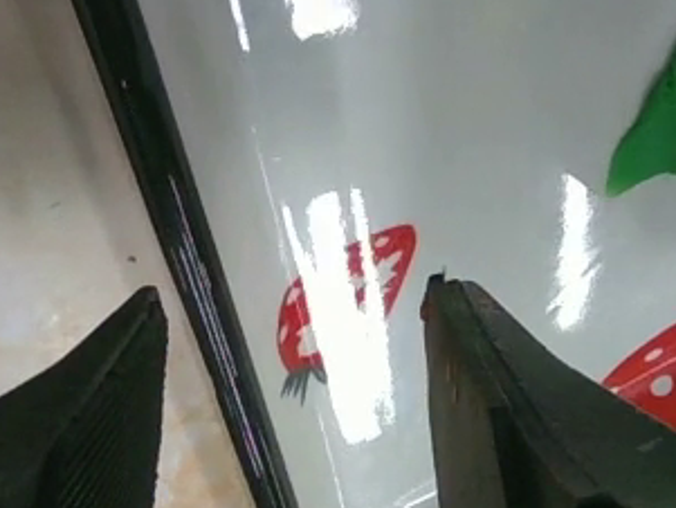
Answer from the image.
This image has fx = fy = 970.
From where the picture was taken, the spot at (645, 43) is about 8.1 inches away.
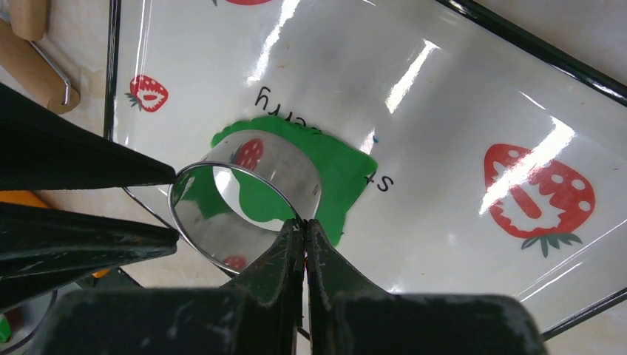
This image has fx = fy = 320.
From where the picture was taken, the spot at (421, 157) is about 7.3 inches away.
